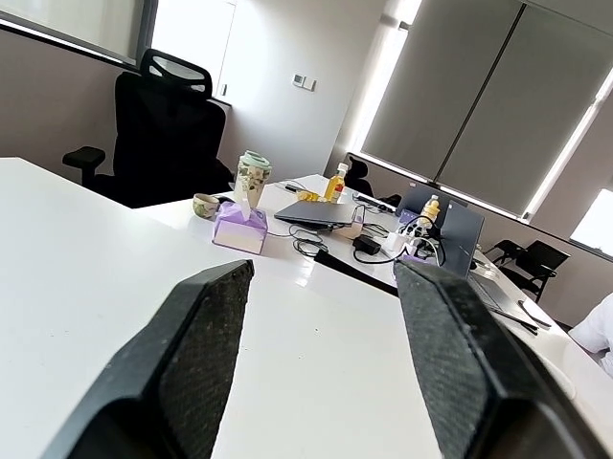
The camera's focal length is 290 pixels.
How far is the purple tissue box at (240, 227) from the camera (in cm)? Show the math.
True span ≈ 9.9 cm
Endpoints: (215, 221), (265, 234)
Apparent span = sqrt((265 - 215)^2 + (234 - 221)^2) = 52 px
Depth = focal length * true span / apparent span = 290 * 9.9 / 52 = 55.2 cm
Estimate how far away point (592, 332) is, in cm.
102.0
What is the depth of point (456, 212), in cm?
96.0
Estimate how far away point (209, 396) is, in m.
0.07
